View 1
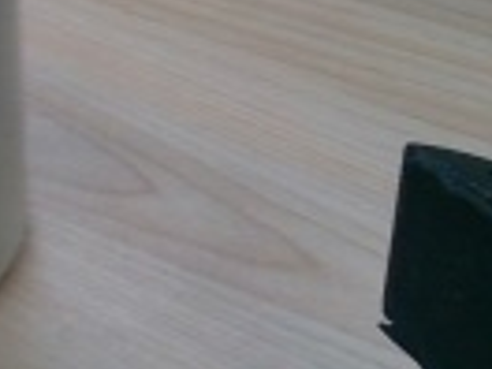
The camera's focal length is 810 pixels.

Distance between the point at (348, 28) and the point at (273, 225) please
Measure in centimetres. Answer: 7.3 centimetres
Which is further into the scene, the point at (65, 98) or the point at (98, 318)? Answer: the point at (65, 98)
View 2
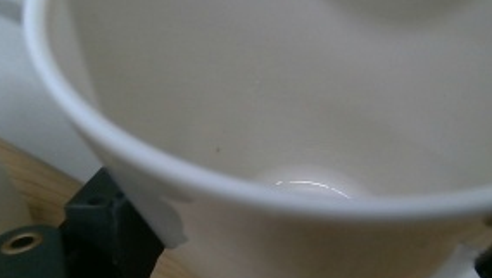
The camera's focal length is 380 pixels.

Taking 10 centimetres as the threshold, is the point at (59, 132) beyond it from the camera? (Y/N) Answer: Y
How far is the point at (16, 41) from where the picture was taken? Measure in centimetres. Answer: 25.4 centimetres
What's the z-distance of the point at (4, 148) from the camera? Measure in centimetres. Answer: 21.3 centimetres
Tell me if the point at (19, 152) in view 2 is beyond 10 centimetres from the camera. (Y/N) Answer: Y
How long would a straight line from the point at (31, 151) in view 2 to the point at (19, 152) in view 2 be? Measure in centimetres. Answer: 1.5 centimetres
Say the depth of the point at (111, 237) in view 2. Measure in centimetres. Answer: 6.8 centimetres
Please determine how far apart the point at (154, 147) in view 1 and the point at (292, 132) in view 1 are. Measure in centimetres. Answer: 3.5 centimetres
